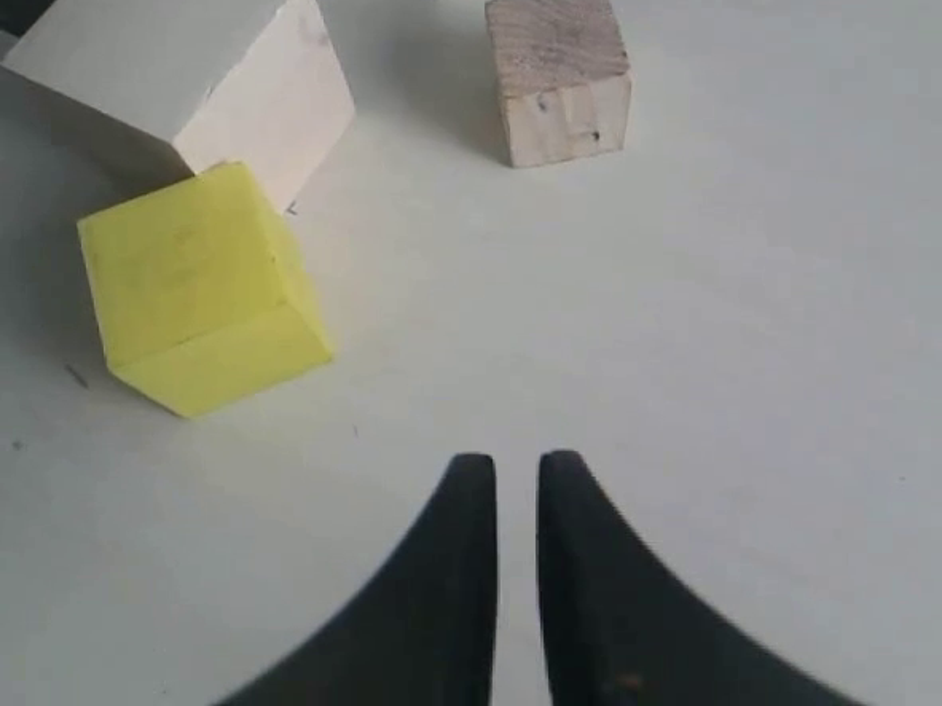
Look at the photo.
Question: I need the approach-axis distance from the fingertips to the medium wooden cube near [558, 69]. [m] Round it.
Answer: Approximately 0.21 meters

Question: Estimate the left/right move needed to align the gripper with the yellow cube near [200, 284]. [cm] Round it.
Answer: 10 centimeters left

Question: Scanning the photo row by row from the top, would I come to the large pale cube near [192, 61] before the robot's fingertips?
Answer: Yes

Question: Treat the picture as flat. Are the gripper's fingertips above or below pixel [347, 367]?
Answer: Below

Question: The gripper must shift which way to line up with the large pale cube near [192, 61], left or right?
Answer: Left

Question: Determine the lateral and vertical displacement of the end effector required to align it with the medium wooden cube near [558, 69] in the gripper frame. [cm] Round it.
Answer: 2 centimeters right; 5 centimeters up

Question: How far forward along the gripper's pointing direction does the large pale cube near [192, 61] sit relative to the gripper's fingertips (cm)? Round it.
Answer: Approximately 18 centimeters

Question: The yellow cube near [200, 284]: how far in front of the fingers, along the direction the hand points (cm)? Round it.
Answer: Approximately 14 centimeters

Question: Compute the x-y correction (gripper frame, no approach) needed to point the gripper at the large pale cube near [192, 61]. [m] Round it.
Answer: 0.11 meters left; 0.05 meters up

